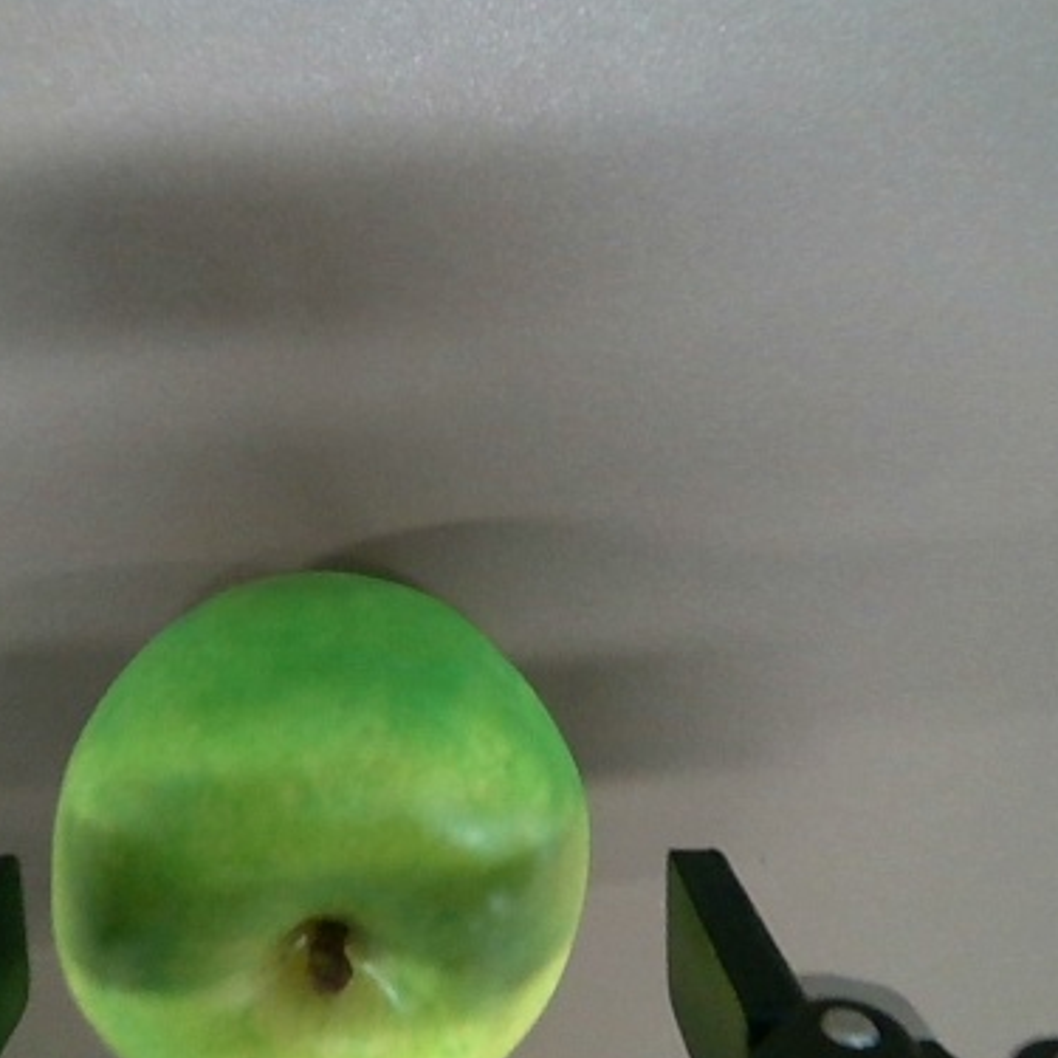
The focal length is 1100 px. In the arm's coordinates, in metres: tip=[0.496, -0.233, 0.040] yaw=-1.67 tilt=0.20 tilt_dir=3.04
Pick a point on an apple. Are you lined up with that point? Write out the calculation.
Apple: at (320, 844)
Spot straight below the gripper: (346, 873)
Gap right in the image: about -0.003 m
Gap up in the image: about 0.017 m
Image right, in the arm's axes = (cos(yaw), sin(yaw)) = (cos(-1.67), sin(-1.67)) = (-0.099, -0.995)
Image up, in the arm's axes = (-sin(yaw), cos(yaw)) = (0.995, -0.099)
Move = gap right * image right + gap up * image up = -0.003 * (-0.099, -0.995) + 0.017 * (0.995, -0.099) = (0.017, 0.001) m
Goal = tip + move = (0.496, -0.233) + (0.017, 0.001) = (0.513, -0.232) m
Distance to move = sqrt(0.017^2 + 0.001^2) = 0.017 m
Lined up (within 0.02 m)? 0.017 < 0.02, so yes
